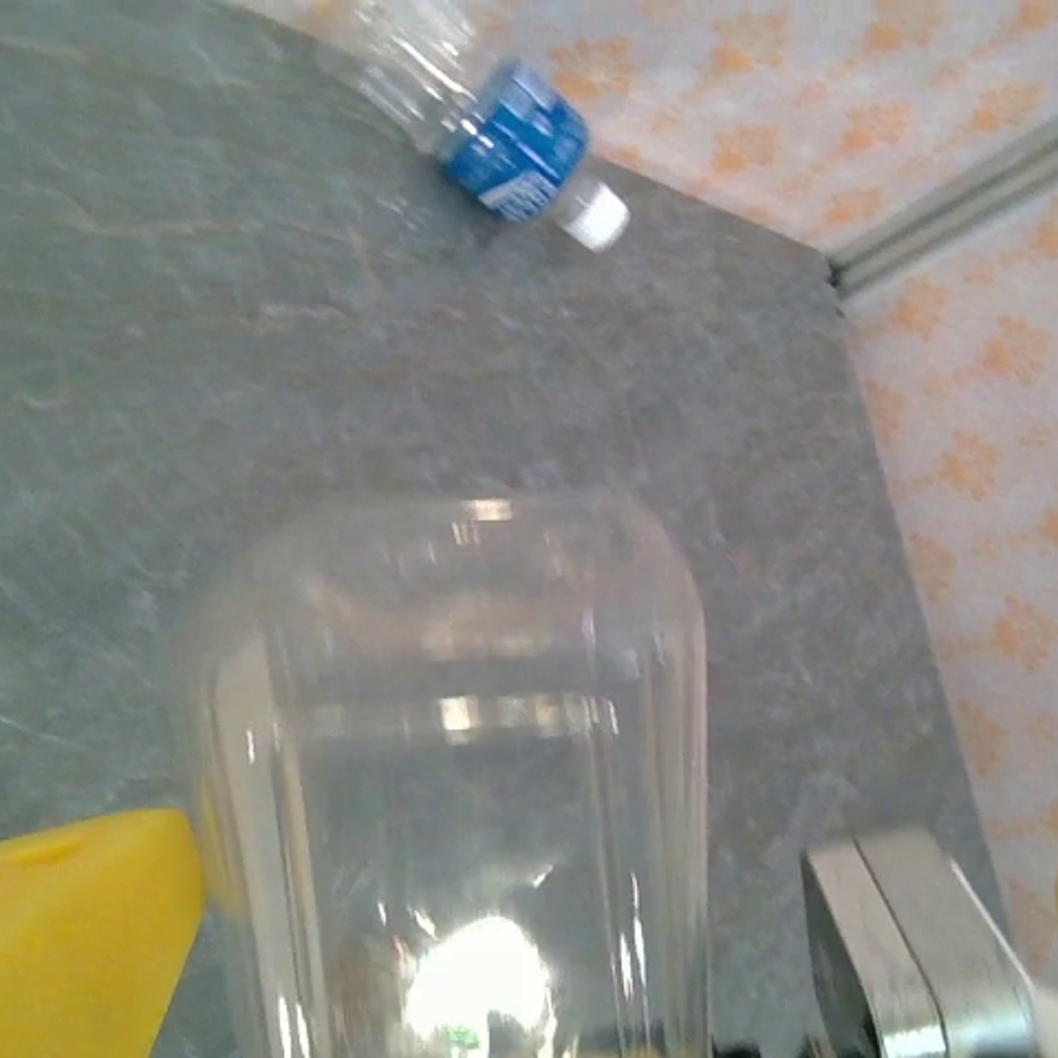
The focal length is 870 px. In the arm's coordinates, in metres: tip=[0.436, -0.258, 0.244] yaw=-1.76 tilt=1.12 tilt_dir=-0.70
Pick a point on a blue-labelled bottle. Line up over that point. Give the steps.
Blue-labelled bottle: pixel (474, 109)
Where the gripper would land: (62, 907)
Error right in the image ~ 0.071 m
Error up in the image ~ 0.335 m
Image right, in the arm's axes = (cos(yaw), sin(yaw)) = (cos(-1.76), sin(-1.76)) = (-0.188, -0.982)
Image up, in the arm's axes = (-sin(yaw), cos(yaw)) = (0.982, -0.188)
Move = error right * image right + error up * image up = 0.071 * (-0.188, -0.982) + 0.335 * (0.982, -0.188) = (0.316, -0.133) m
Goal = tip + move = (0.436, -0.258) + (0.316, -0.133) = (0.752, -0.391) m
Distance to move = sqrt(0.316**2 + (-0.133)**2) = 0.343 m
Lined up before the move (within 0.02 m)? 0.343 >= 0.02, so no
